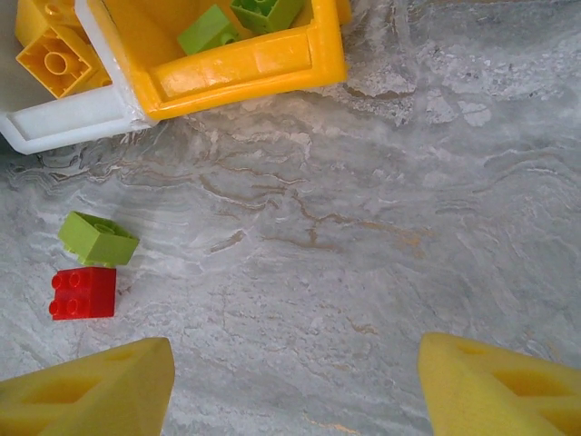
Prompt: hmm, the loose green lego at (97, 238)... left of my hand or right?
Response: left

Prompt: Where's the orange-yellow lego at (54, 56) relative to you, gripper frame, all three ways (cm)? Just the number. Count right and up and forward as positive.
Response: -15.1, 7.0, 17.7

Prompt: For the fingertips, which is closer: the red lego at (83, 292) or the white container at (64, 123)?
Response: red lego

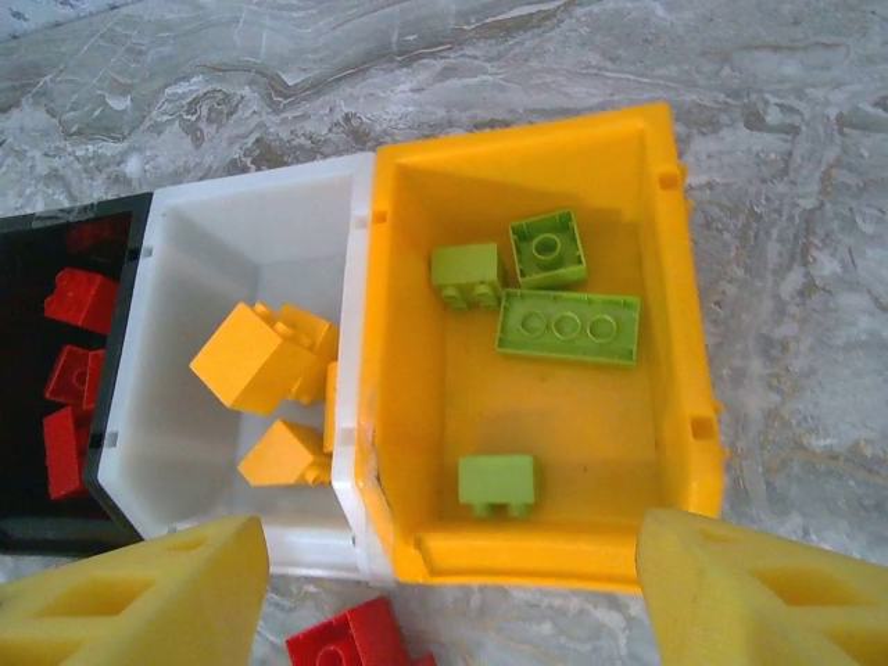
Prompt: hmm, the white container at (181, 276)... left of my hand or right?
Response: left

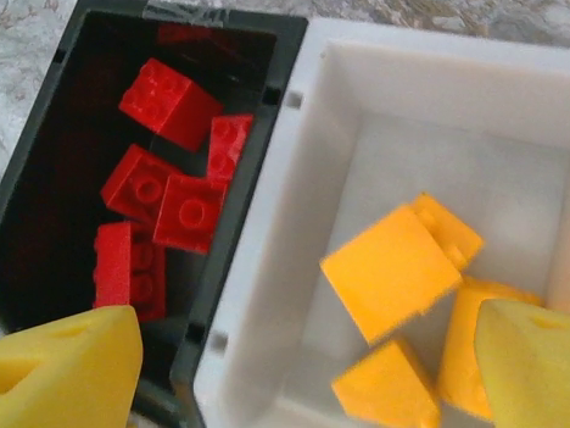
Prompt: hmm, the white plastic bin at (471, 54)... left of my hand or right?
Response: right

